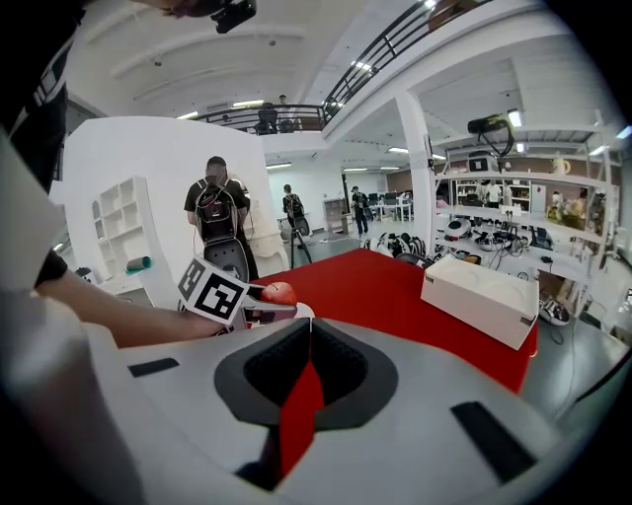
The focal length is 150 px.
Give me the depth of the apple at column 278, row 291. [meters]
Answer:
0.29
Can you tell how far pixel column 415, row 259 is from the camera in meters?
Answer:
1.50
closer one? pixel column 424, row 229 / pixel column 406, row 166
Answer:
pixel column 424, row 229
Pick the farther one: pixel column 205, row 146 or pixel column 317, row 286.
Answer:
pixel column 205, row 146
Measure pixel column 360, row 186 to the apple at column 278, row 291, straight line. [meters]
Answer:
6.02
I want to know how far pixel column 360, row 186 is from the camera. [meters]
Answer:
5.44
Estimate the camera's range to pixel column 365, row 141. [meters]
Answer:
3.64
